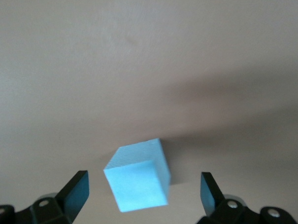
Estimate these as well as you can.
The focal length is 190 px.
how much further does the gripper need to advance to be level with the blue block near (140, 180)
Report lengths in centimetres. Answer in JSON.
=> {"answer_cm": 4.1}
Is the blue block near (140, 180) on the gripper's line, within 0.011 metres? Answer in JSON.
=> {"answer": false}
